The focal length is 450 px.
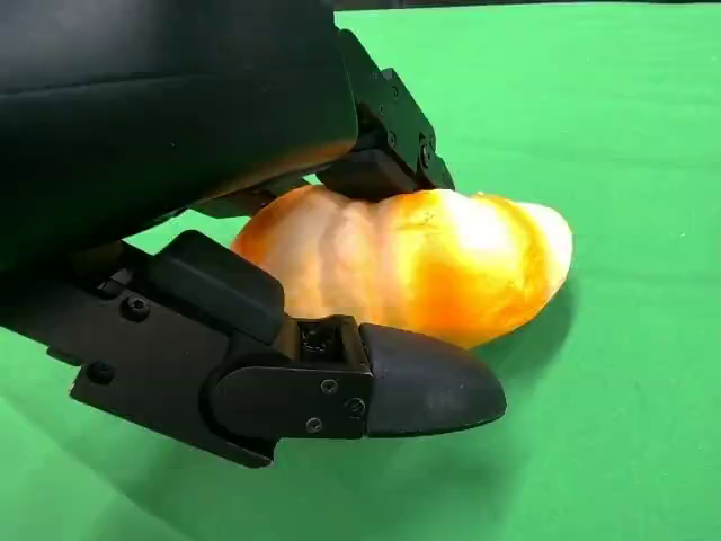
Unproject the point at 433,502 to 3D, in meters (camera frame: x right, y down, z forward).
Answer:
(0.016, 0.056, 0.106)

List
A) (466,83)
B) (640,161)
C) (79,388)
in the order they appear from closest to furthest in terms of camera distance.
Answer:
(79,388) → (640,161) → (466,83)

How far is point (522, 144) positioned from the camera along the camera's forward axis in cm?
23.5

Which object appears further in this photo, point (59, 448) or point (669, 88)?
point (669, 88)

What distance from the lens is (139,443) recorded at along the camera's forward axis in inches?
5.22

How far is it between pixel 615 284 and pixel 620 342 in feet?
0.084

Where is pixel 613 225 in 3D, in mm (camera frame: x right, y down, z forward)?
(97, -18, 172)

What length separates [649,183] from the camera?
0.190m

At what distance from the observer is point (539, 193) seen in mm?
198

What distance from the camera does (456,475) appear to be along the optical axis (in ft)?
0.361

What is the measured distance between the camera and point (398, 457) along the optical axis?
11.6cm

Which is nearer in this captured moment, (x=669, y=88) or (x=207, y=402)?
(x=207, y=402)

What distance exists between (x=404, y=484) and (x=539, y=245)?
7.1cm

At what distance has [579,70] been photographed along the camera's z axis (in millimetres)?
299

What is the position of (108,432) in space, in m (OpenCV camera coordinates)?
(-0.081, 0.050, 0.138)

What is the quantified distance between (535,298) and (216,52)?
0.094 meters

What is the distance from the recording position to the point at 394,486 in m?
0.110

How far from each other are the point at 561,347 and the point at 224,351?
0.101 m

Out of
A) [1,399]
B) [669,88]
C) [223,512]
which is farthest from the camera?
[669,88]

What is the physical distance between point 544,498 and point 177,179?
10.3 centimetres

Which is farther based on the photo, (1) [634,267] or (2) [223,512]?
(1) [634,267]

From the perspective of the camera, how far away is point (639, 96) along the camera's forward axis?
254mm

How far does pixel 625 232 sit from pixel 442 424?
0.412 feet
